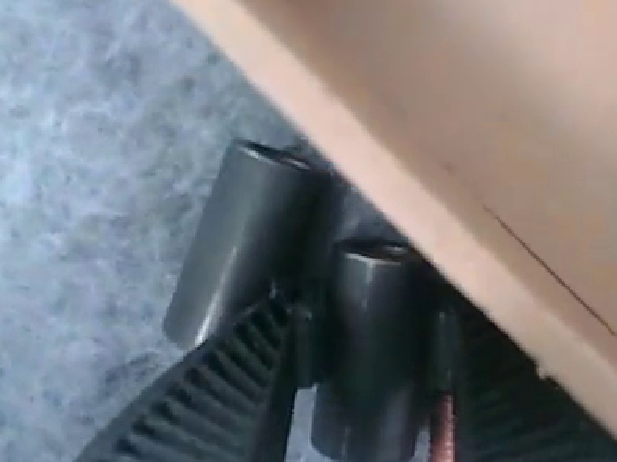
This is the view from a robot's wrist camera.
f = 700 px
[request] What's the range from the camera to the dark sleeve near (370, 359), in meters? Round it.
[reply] 0.11 meters
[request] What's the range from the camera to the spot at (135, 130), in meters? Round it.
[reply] 0.13 meters
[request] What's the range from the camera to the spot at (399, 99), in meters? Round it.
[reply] 0.11 meters
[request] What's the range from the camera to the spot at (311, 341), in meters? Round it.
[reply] 0.12 meters
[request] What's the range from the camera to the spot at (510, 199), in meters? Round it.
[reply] 0.11 meters
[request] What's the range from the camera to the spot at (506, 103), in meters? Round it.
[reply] 0.11 meters
